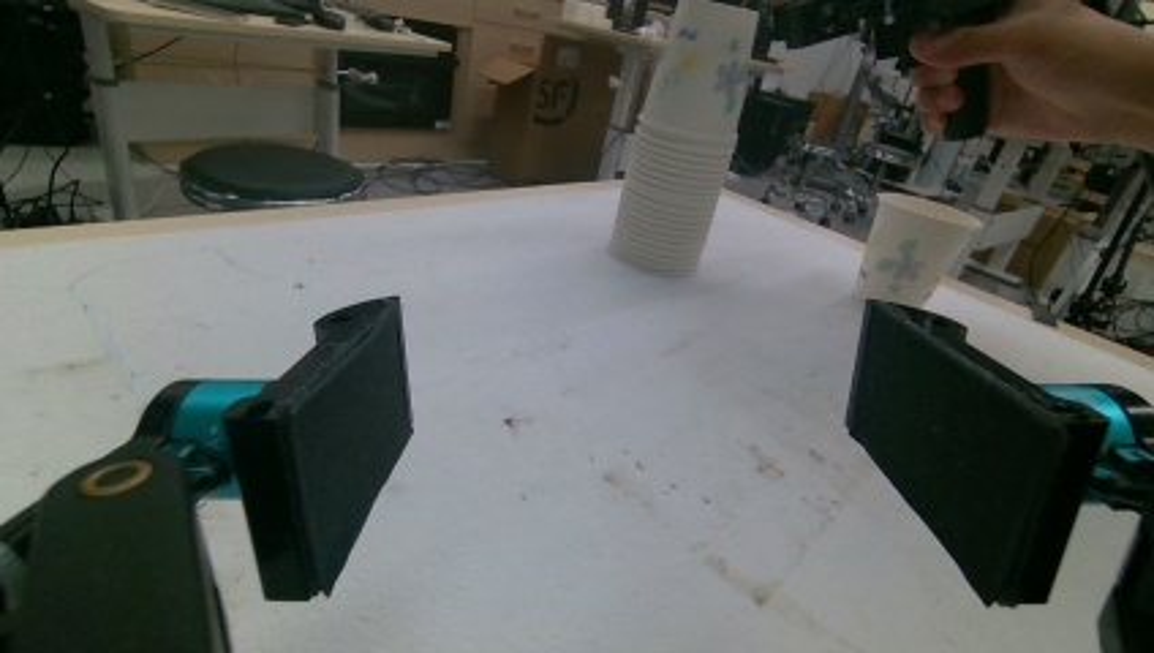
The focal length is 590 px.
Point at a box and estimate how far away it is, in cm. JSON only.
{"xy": [553, 93], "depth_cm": 264.2}
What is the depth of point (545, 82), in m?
2.605
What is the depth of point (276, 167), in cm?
113.1
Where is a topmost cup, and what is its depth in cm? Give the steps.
Location: (695, 99)
Endpoints: (663, 55), (747, 78)
Apparent size = sqrt((747 - 663)^2 + (78 - 55)^2) = 87 px
Real size: about 5.8 cm
Distance from the camera = focal length * real size / apparent size = 590 * 5.8 / 87 = 39.3 cm
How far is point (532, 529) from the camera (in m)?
0.209
